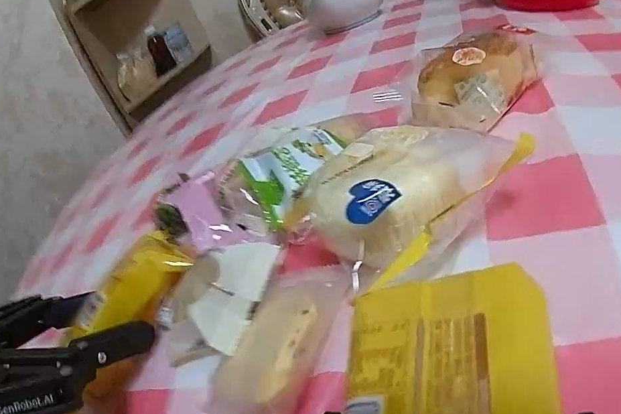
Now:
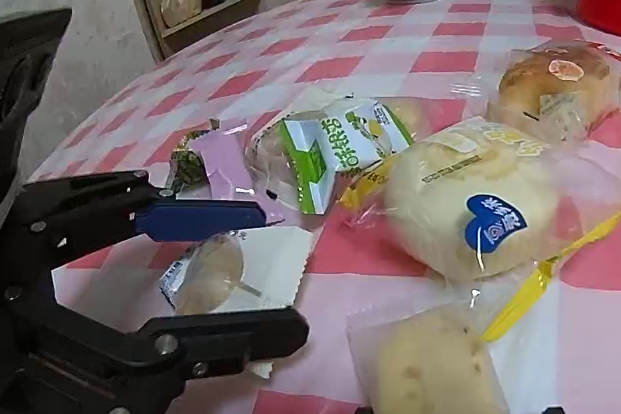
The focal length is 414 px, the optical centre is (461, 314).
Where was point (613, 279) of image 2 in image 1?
[539, 225]
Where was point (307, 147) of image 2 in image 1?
[264, 177]
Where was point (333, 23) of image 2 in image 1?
[279, 63]
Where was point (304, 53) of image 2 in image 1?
[257, 98]
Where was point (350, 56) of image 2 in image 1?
[297, 91]
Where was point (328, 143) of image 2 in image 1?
[282, 169]
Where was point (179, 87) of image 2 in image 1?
[151, 154]
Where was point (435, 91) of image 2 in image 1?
[373, 105]
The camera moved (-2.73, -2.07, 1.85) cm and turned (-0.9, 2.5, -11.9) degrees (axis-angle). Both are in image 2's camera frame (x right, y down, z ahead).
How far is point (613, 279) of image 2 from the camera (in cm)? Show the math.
Match in image 1: (539, 225)
Lens distortion: too large to triangulate
Estimated depth ≈ 16.1 cm
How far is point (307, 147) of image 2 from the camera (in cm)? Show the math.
Match in image 1: (264, 177)
Lens distortion: too large to triangulate
Estimated depth ≈ 17.7 cm
